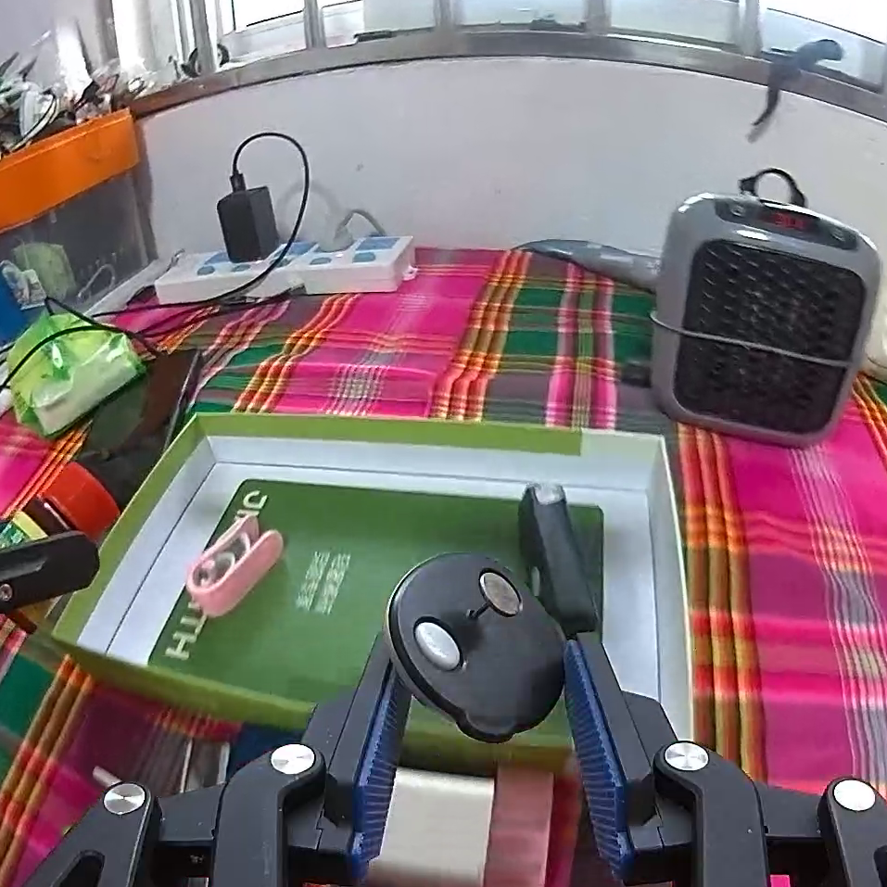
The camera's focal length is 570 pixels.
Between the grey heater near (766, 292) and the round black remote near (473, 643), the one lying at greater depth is the grey heater.
